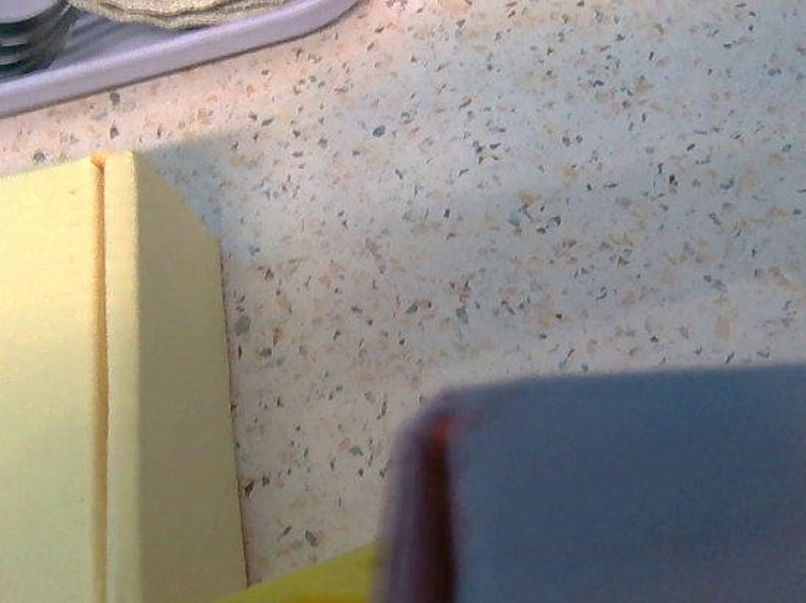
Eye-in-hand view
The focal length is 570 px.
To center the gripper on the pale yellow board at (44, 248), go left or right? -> It's left for the pale yellow board at (44, 248).
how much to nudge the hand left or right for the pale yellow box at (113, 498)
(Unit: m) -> Probably 0.055 m to the left.
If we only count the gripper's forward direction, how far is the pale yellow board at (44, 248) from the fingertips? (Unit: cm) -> Estimated 3.1 cm.
